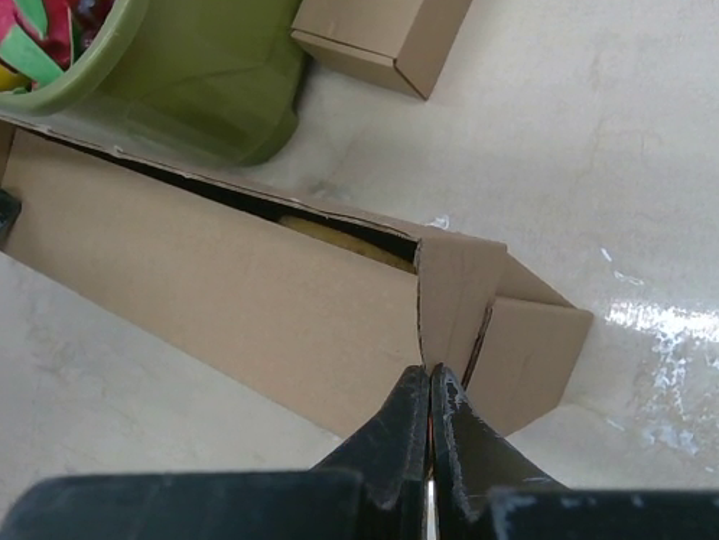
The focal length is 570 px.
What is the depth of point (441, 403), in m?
0.115
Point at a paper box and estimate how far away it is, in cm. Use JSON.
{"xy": [316, 324], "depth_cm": 19.1}
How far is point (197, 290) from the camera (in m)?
0.217
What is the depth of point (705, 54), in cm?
32.9
